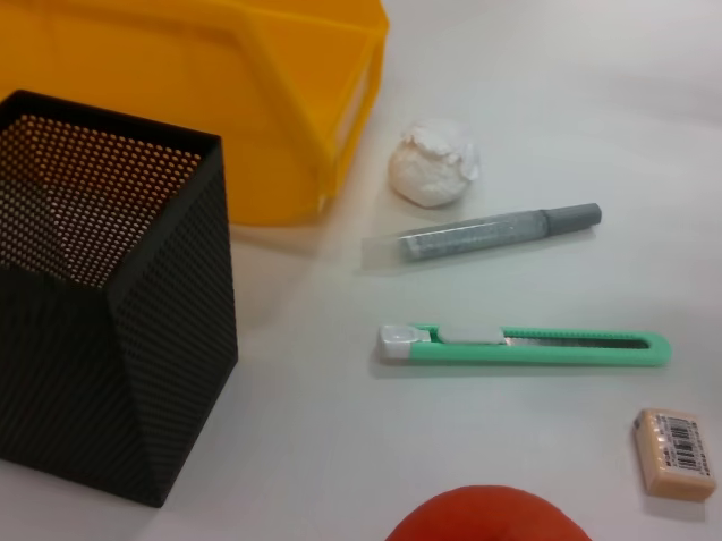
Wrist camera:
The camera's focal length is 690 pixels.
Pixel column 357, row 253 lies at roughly 34cm from the camera.
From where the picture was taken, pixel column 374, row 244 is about 34cm away.
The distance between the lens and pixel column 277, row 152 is 30cm.
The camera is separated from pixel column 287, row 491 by 24cm.
